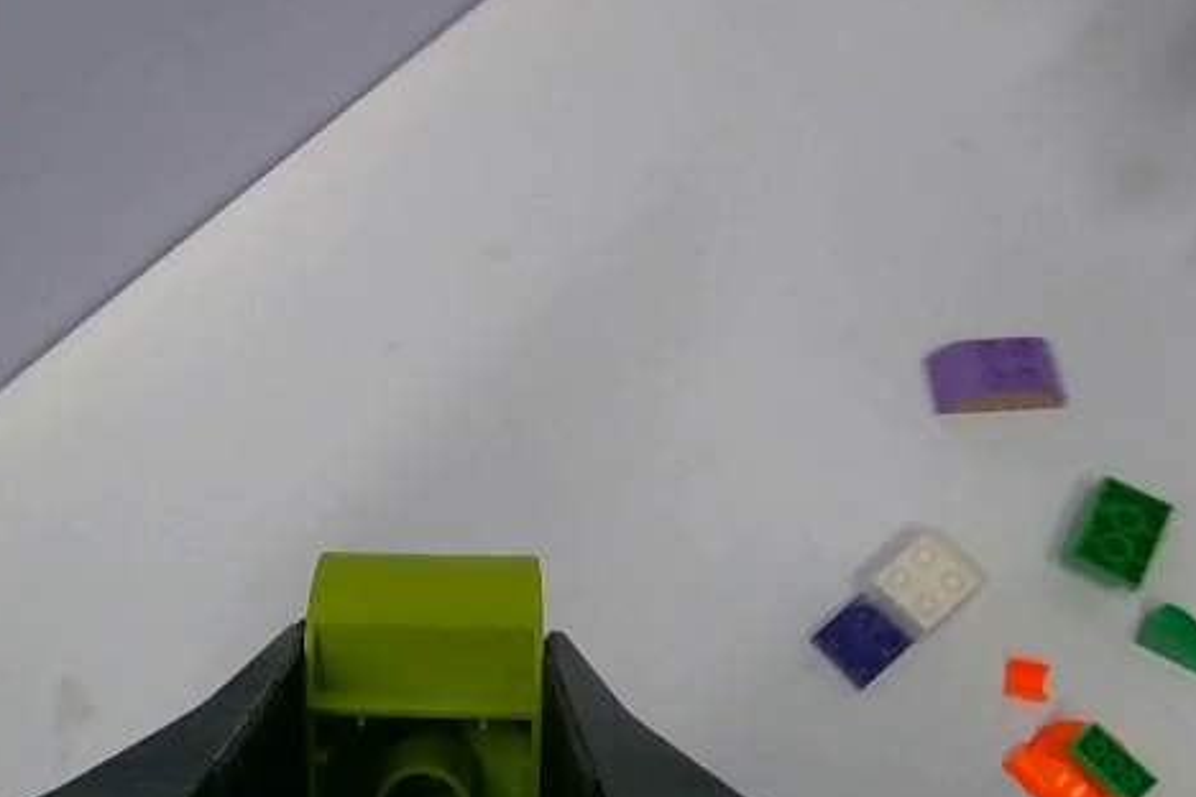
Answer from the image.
Operator: Measuring sideways from the dark purple brick seen at (859, 645), which edge of the frame, left or right, could a ruler reach in the shortest distance?
[A] left
[B] right
Robot: B
Operator: With x increasing rightward in the image, would sorting the list [the white brick seen at (923, 581), the lime green brick seen at (422, 739)] by ascending x leave it unchanged?
[A] no
[B] yes
Robot: A
Operator: Imagine walking toward the camera from a point far beyond both objects along its line of sight. Which would you reach first, the white brick seen at (923, 581) or the lime green brick seen at (422, 739)?
[A] the lime green brick
[B] the white brick
Robot: B
Operator: In a mirrored, selfie-style preview of this shot, which way from the dark purple brick seen at (859, 645) is the lime green brick seen at (422, 739): left or right?
[A] left
[B] right
Robot: B
